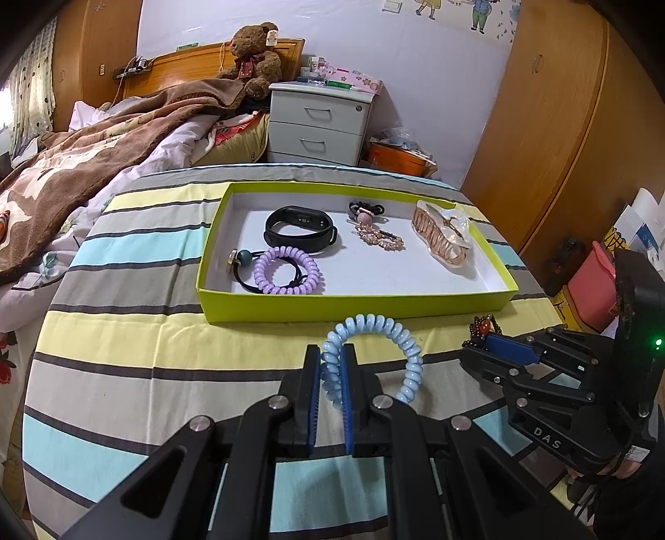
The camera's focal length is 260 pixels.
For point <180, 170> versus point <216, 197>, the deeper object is point <180, 170>.
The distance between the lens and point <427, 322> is 20 cm.
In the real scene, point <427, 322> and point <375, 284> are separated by 5 cm, point to point.
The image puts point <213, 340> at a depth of 16 cm.
